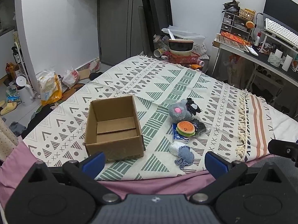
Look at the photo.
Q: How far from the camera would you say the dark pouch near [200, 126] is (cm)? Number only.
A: 51.6
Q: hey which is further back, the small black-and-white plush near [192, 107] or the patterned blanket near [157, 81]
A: patterned blanket
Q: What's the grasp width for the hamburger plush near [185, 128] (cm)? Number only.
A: 6.1
